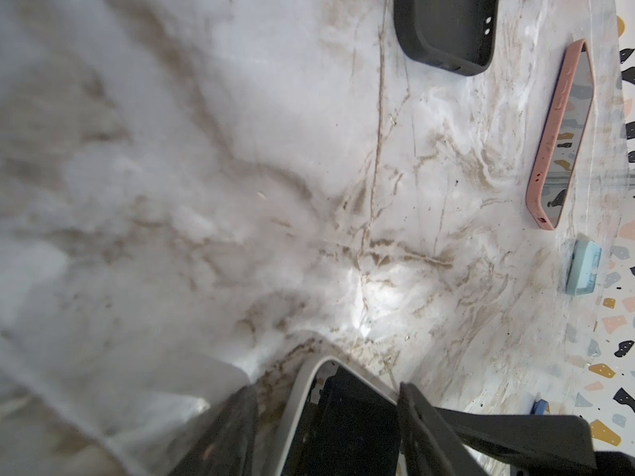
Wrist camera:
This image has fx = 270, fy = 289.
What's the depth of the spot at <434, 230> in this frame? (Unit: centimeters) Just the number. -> 15.2
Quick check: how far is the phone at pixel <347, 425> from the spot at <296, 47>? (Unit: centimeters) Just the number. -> 14.0
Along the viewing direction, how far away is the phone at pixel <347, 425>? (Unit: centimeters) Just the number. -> 11.4
